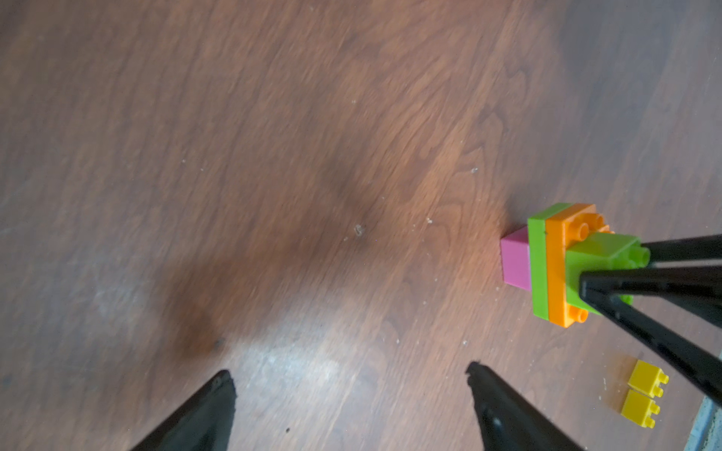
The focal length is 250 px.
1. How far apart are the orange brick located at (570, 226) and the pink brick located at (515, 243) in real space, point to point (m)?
about 0.031 meters
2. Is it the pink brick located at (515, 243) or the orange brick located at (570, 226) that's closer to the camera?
the orange brick
